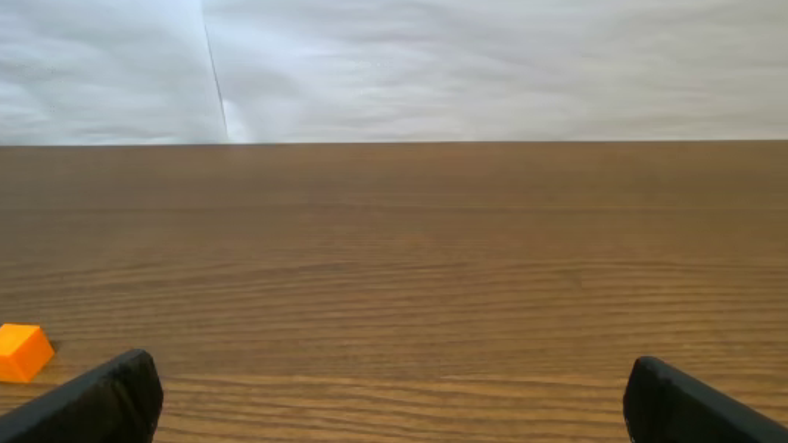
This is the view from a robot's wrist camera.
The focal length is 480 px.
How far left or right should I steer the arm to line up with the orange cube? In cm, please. left by 24.4 centimetres
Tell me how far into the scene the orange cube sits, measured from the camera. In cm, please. 30.6 centimetres
